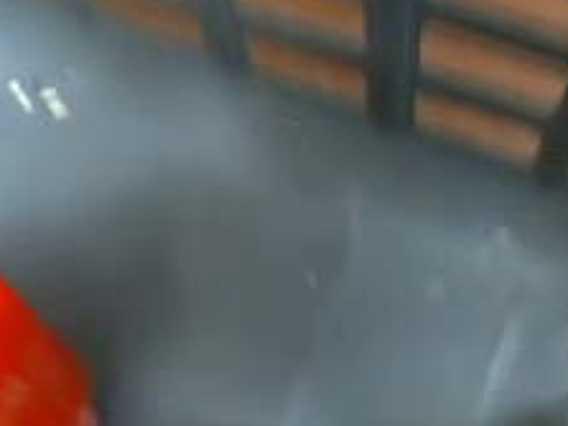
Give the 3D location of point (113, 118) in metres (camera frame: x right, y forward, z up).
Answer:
(-0.040, 0.212, 0.022)

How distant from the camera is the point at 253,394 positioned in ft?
0.613

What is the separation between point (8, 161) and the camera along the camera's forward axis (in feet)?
0.700

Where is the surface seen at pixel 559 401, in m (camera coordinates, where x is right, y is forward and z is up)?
(0.061, 0.174, -0.041)

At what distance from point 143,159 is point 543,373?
107 millimetres

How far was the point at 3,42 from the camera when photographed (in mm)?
216

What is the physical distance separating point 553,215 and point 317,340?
61 mm

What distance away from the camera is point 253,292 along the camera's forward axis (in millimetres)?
193

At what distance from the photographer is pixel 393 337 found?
0.184 meters

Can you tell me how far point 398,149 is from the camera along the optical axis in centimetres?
19.1

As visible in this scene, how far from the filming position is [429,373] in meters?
0.181

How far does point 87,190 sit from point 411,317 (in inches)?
3.31

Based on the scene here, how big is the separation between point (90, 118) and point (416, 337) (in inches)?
3.78

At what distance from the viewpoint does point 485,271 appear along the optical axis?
0.600 feet

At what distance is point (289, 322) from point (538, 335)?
0.057m

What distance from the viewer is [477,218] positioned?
18.5cm

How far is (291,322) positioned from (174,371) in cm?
2.9

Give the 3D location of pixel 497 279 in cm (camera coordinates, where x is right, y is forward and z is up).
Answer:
(4.8, 18.2, -1.5)
